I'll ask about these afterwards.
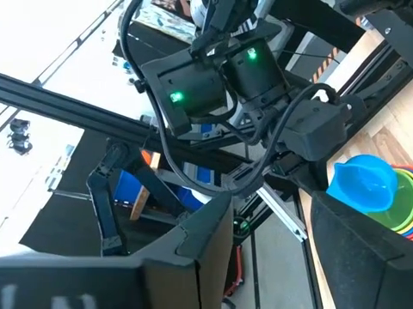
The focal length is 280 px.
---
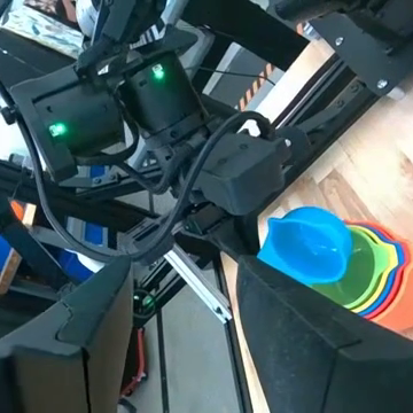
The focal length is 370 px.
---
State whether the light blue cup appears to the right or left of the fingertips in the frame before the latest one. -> right
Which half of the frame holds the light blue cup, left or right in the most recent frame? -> right
